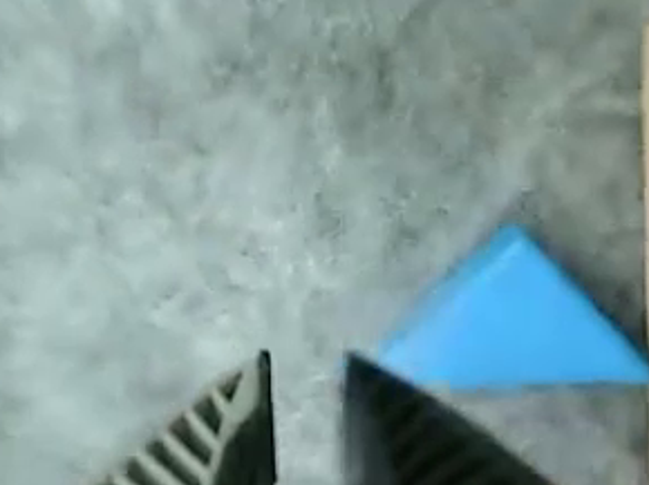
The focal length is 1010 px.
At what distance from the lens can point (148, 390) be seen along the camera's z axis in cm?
16.8

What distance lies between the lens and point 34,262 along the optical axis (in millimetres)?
161

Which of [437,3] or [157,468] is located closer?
[157,468]

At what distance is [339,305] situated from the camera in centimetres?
16.2

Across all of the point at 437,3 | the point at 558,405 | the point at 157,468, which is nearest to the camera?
the point at 157,468

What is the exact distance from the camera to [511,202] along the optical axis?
0.154 meters

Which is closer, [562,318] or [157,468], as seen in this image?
[157,468]

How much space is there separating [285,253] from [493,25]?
47 mm

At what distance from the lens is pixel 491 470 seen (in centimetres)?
10.6

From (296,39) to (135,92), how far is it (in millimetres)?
25

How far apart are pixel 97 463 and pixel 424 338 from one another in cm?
6.2

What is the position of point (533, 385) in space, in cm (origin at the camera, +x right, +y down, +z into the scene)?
(3.2, 2.2, 15.5)

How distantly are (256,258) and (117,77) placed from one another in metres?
0.034

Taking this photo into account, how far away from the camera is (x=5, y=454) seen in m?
0.173

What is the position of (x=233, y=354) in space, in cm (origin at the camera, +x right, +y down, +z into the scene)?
(-1.5, 1.8, 16.5)

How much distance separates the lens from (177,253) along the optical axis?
0.160 meters

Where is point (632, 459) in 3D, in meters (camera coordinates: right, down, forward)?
(0.052, 0.037, 0.168)

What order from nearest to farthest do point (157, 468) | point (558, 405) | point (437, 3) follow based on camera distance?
point (157, 468) < point (437, 3) < point (558, 405)

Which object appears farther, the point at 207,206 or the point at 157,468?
the point at 207,206

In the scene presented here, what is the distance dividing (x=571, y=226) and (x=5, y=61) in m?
0.088

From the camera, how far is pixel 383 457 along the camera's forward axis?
0.111 metres

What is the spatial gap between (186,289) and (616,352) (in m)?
0.068

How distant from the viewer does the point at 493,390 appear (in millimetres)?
165
